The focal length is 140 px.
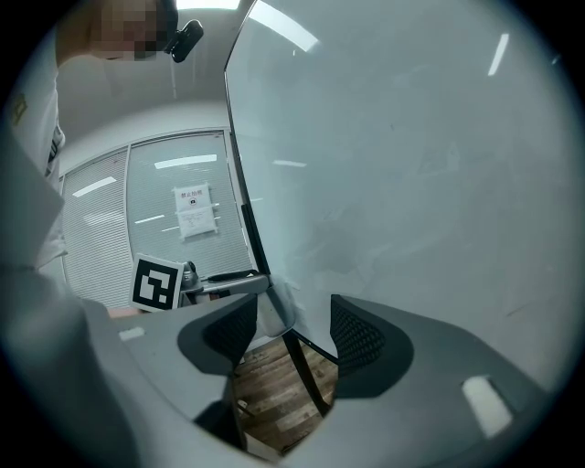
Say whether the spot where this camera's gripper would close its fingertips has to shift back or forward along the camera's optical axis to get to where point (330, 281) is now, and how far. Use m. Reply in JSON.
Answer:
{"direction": "forward", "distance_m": 0.047}

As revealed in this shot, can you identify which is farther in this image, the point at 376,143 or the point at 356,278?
the point at 356,278

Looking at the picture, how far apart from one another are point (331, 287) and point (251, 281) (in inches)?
4.23

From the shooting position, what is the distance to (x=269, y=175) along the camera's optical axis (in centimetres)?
20.7

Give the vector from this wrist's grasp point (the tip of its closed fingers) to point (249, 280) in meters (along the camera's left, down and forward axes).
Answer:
(0.053, 0.015, 0.078)

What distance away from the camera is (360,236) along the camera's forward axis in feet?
0.363

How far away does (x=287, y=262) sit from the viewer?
22.5cm

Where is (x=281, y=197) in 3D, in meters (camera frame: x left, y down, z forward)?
(0.015, -0.049, 0.194)

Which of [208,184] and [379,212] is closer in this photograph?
[379,212]

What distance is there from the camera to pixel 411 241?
0.254ft

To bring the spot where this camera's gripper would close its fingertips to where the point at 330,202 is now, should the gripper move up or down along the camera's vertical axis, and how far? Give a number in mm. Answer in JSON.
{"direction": "up", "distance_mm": 81}

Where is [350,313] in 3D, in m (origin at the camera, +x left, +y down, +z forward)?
(-0.033, 0.046, 0.069)

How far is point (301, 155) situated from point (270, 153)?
0.073m

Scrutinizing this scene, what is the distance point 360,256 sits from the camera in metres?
0.115

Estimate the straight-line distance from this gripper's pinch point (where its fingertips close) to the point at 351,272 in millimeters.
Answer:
69

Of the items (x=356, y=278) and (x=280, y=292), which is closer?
(x=356, y=278)

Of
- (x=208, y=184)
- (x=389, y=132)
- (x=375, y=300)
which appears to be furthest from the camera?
(x=208, y=184)

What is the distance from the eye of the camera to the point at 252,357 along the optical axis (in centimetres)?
102.0

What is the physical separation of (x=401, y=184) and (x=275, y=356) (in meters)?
1.509

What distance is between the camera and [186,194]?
1.043 metres

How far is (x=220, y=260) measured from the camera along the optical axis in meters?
1.143

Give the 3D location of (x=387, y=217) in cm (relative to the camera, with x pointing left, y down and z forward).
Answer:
(-6.9, -1.1, 8.9)

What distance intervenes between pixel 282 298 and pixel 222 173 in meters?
1.401

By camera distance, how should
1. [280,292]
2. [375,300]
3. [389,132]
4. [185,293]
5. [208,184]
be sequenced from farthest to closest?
[208,184], [280,292], [185,293], [375,300], [389,132]

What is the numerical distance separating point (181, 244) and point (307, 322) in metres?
1.251

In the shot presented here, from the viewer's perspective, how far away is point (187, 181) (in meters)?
1.065

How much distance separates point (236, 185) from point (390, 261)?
143.6 cm
